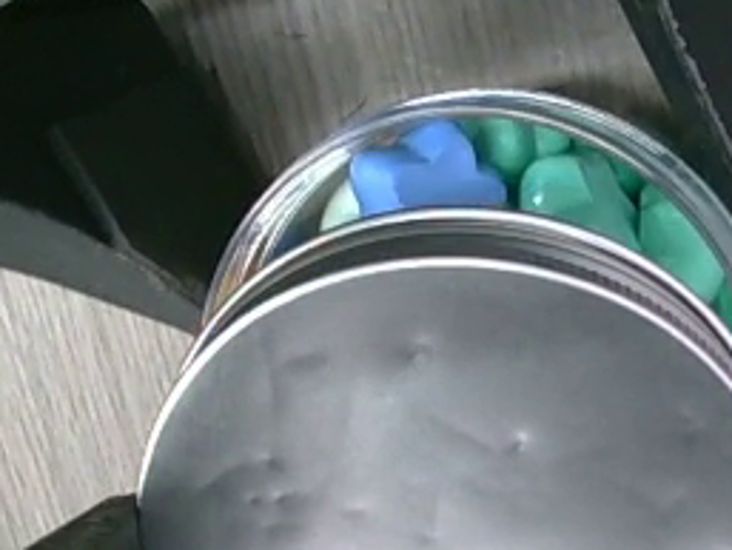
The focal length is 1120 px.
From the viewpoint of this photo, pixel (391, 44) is 21cm away.
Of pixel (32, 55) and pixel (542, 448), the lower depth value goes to pixel (542, 448).
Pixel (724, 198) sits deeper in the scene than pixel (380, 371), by 5cm.
